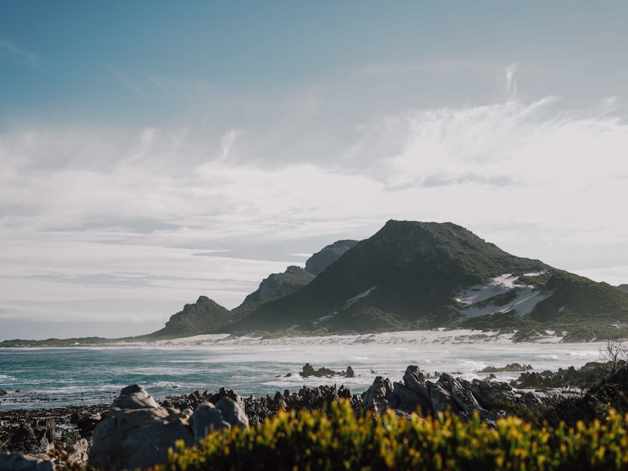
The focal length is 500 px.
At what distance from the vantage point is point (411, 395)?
912 inches

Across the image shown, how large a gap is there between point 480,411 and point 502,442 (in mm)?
16043

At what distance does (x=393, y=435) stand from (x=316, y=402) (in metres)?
21.7

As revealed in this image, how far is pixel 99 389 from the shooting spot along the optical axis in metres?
46.2

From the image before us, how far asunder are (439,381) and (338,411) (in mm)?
18750

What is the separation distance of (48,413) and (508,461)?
35168 mm

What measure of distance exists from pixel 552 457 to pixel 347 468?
2277mm

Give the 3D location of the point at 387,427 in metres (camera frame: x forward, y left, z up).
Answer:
(5.98, -0.88, -2.32)

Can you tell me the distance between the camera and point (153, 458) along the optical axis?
33.9 ft

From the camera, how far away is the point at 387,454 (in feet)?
17.3

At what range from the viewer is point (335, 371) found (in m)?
53.8

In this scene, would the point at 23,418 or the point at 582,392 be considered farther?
the point at 23,418

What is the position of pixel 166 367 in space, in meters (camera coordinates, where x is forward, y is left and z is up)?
(68.51, 20.04, -18.06)

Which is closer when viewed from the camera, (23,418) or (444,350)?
(23,418)

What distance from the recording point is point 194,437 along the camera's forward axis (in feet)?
35.5

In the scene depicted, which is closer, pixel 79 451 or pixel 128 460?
pixel 128 460

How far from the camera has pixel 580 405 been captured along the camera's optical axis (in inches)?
621

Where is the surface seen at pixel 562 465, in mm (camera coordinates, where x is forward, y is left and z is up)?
(5244, -2647, -2457)

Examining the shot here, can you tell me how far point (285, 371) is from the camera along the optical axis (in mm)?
54745

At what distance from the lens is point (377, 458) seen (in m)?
5.37

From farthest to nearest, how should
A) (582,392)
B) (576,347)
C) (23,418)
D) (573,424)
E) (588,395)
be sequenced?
(576,347) > (23,418) > (582,392) > (588,395) > (573,424)

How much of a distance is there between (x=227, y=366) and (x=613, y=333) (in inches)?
2321

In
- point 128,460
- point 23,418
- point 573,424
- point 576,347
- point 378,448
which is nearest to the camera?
point 378,448
